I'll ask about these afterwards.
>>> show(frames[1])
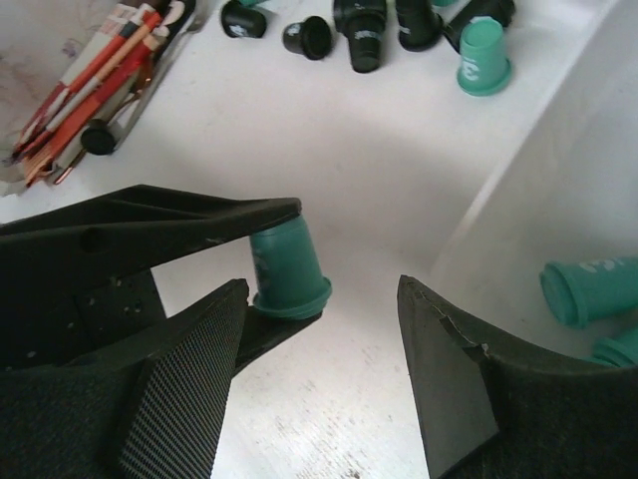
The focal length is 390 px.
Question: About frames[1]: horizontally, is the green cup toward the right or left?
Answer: right

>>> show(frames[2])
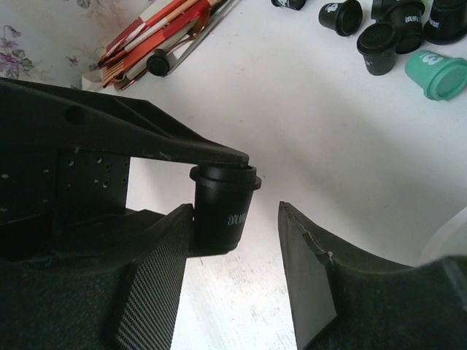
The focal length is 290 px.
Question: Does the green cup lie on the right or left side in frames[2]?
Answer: right

